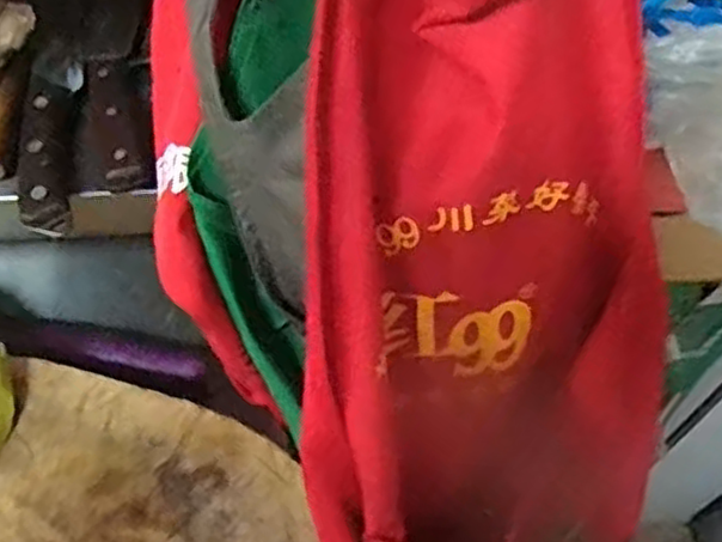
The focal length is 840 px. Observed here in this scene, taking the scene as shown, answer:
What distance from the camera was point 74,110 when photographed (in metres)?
0.586

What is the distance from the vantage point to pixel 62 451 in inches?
21.51

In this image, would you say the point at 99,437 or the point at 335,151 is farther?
the point at 99,437

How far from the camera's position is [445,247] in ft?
1.399

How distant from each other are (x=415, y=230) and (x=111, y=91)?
300 mm

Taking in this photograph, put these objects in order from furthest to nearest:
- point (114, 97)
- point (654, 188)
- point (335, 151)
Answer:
point (654, 188) → point (114, 97) → point (335, 151)

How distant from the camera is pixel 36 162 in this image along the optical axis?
540 mm

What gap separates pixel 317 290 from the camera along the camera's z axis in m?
0.393

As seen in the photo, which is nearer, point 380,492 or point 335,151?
point 335,151

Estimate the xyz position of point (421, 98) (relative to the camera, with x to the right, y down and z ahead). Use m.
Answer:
(0.026, -0.077, 0.391)

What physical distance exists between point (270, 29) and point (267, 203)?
9.2 cm

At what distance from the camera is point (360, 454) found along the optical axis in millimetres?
459

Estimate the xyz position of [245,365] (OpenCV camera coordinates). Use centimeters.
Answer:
(-7.1, 5.8, 50.9)

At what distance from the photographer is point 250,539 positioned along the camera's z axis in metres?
0.530

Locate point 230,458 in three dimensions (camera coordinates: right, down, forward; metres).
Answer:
(-0.089, 0.128, 0.558)

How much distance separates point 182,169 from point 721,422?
1.177 m

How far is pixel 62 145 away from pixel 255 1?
25.0 centimetres

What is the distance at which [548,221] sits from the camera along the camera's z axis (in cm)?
43.9

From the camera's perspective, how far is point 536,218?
434mm

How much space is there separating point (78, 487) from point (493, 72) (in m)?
0.369

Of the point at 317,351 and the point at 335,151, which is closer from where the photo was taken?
the point at 335,151

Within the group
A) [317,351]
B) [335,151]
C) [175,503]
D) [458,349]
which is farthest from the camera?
[175,503]

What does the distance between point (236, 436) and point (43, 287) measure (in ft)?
0.983
